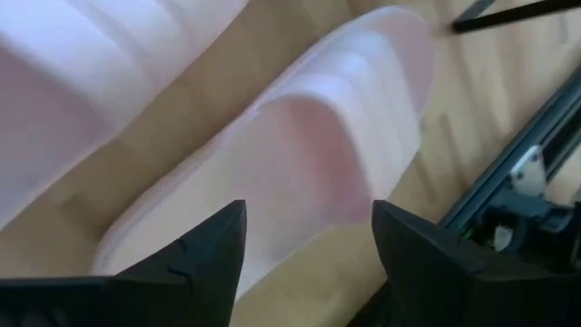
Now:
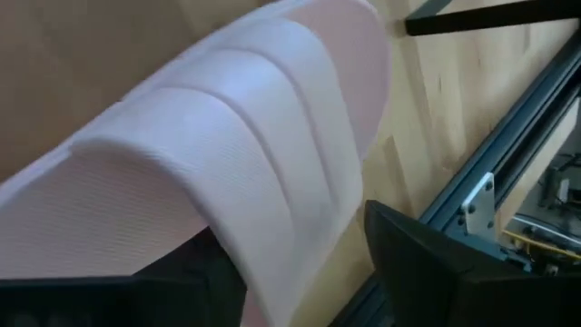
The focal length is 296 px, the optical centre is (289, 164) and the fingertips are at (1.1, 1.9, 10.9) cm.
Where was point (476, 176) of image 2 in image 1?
[523, 149]
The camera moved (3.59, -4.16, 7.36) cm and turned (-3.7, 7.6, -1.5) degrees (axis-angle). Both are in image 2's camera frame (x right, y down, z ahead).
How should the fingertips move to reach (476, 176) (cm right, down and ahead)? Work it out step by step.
In image 1: (523, 149)
Lens distortion: small
With the camera's turn undone = (523, 149) rotated by (3.7, -7.6, 1.5) degrees = (466, 137)
Parallax in y = 137 - 176 = -39 px
Pixels from centre = 137 - 164 = -27 px
Depth = (focal length * move down - pixels from centre * move ahead) / parallax = (296 * (-4.16) - (-27) * 7.36) / (-39) = (-1231.36 - (-198.72)) / (-39) = -1032.64 / (-39) = 26.5 cm
Right of the camera: about 17.0 cm
Down from the camera: about 1.1 cm
From the fingertips = (right, down, depth) - fingertips = (17.0, 1.1, 26.5) - (1.1, 1.9, 10.9) = (15.9, -0.8, 15.6) cm
Between the fingers? no
